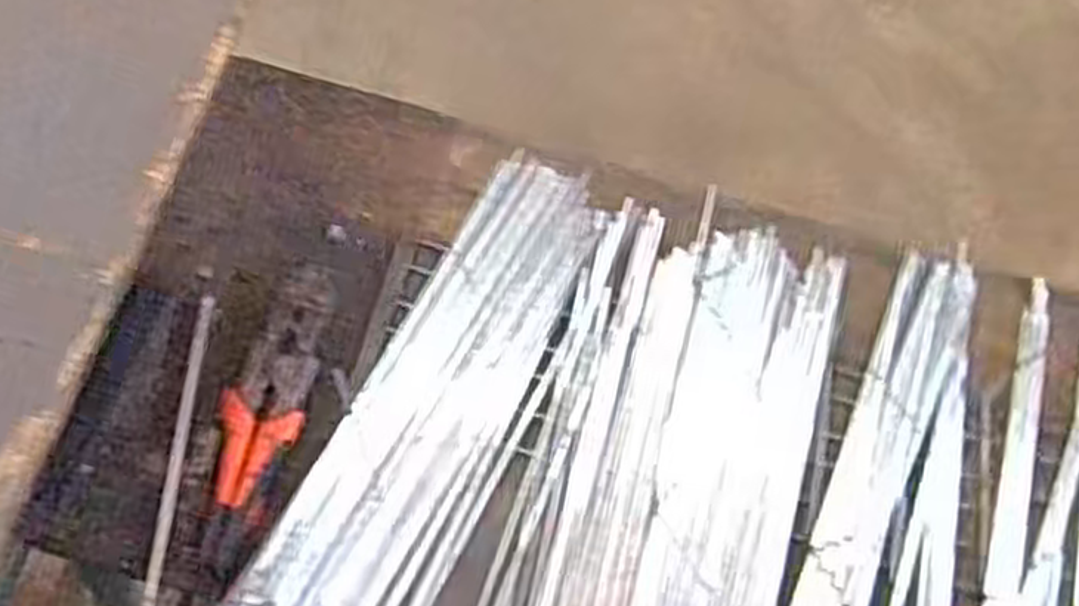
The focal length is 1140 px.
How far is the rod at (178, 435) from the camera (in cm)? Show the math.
Endpoints: (209, 294), (147, 605)
Physical size ≈ 19.4 cm
Apparent size = √((209 - 147)² + (605 - 294)²) = 317 px
Depth = focal length · physical size / apparent size = 1140 · 19.4 / 317 = 69.8 cm
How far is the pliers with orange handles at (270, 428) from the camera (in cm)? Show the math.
Endpoints: (309, 262), (215, 574)
Physical size ≈ 20.1 cm
Apparent size = √((309 - 215)² + (574 - 262)²) = 326 px
Depth = focal length · physical size / apparent size = 1140 · 20.1 / 326 = 70.3 cm
